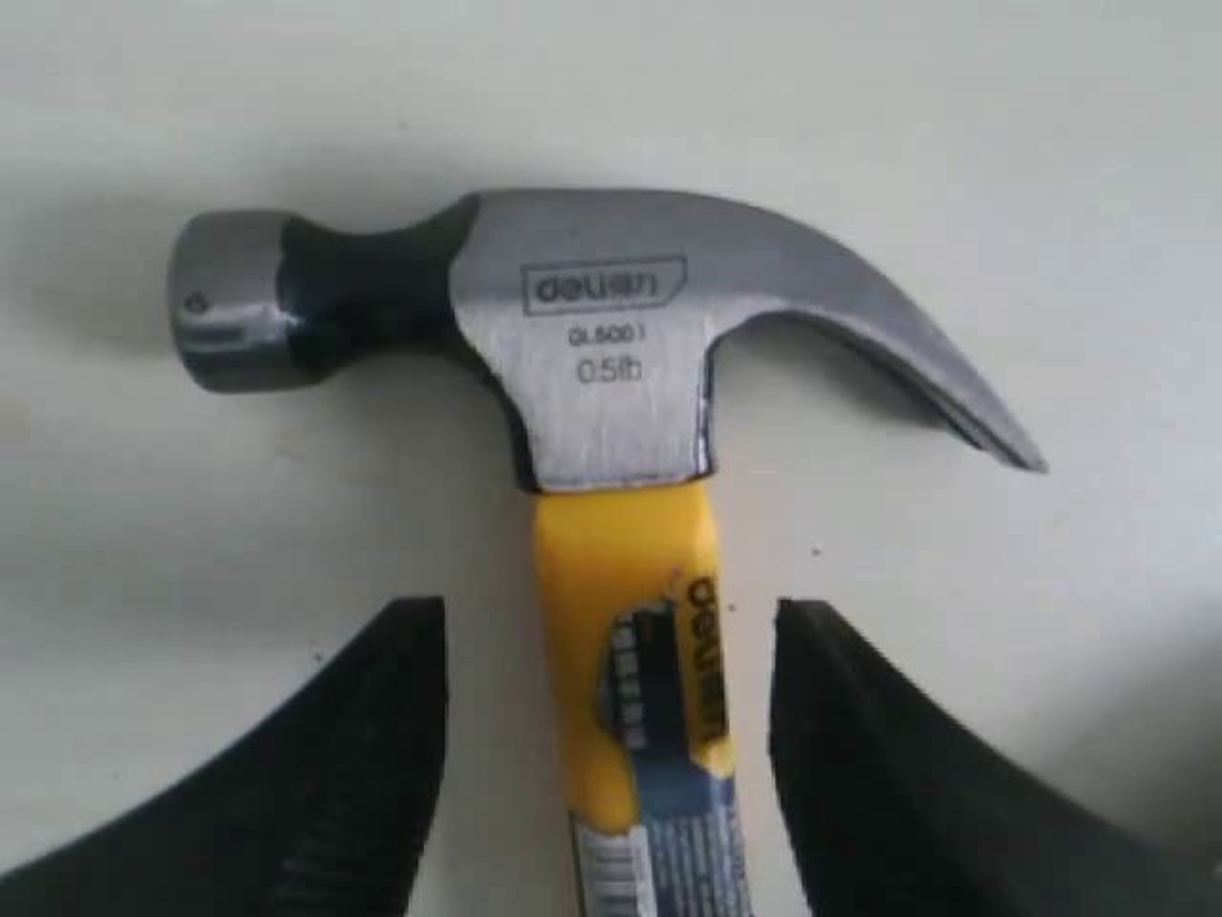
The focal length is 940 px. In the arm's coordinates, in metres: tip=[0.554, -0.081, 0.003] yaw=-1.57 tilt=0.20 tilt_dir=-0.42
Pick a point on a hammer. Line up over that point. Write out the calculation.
Hammer: at (632, 381)
Spot straight below the gripper: (620, 664)
Error right in the image ≈ 0.001 m
Error up in the image ≈ 0.037 m
Image right, in the arm's axes = (cos(yaw), sin(yaw)) = (cos(-1.57), sin(-1.57)) = (0.001, -1.000)
Image up, in the arm's axes = (-sin(yaw), cos(yaw)) = (1.000, 0.001)
Move = error right · image right + error up · image up = 0.001 · (0.001, -1.000) + 0.037 · (1.000, 0.001) = (0.037, -0.001) m
Goal = tip + move = (0.554, -0.081) + (0.037, -0.001) = (0.591, -0.082) m
Length of the move = √(0.037² + (-0.001)²) = 0.037 m
Lined up already (within 0.02 m)? 0.037 ≥ 0.02, so no
